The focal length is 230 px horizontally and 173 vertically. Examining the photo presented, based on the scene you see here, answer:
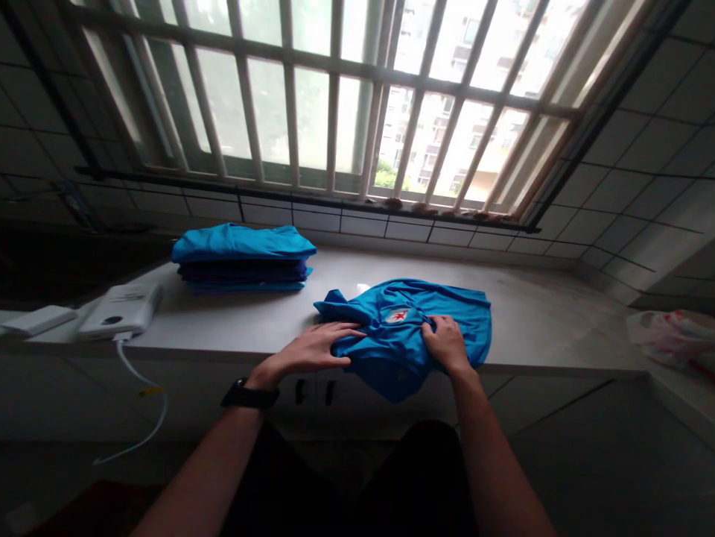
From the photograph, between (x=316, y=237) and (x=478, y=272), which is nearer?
(x=478, y=272)

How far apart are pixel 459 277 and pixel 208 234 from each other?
645mm

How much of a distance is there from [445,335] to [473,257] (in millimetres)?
584

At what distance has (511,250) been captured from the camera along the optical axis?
0.81 meters

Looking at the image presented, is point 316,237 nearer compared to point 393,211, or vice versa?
point 393,211

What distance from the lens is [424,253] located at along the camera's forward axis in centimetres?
84.9

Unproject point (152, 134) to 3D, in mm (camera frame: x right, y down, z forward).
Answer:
(-509, -444, 688)

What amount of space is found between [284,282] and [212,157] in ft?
1.73

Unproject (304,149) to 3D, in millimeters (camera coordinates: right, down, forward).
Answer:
(-149, -460, 732)

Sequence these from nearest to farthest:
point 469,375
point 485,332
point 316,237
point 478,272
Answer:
point 469,375 < point 485,332 < point 478,272 < point 316,237

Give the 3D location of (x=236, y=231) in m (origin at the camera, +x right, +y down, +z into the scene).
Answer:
(-0.243, -0.099, 0.523)

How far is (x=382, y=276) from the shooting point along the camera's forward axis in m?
0.78

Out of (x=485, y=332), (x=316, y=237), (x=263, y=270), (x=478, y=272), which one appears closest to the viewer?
(x=485, y=332)

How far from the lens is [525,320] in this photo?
1.647 ft

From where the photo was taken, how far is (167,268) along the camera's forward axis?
0.55 m

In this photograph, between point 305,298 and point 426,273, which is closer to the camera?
point 305,298

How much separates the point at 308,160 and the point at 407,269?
0.53m

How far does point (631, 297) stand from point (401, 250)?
739 mm

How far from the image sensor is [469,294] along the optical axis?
0.57 metres

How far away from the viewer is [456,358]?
338mm

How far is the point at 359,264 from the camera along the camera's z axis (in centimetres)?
81.1

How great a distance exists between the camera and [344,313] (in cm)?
44.3

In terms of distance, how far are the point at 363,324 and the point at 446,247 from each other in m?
0.54
